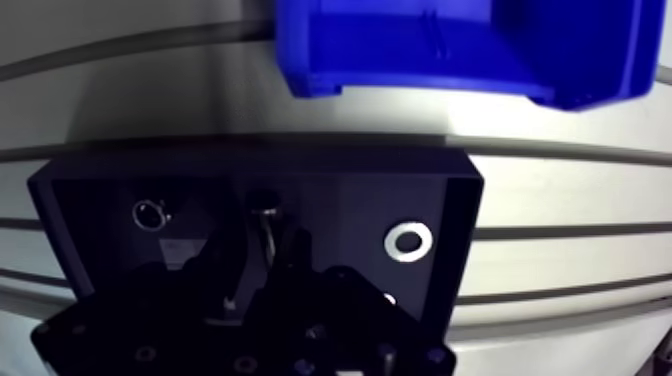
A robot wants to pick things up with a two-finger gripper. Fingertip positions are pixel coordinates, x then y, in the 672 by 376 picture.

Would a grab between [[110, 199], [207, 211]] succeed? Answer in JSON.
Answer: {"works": true}

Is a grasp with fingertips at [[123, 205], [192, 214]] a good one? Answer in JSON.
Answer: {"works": true}

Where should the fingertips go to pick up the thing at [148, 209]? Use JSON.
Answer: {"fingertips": [[112, 193], [204, 222]]}

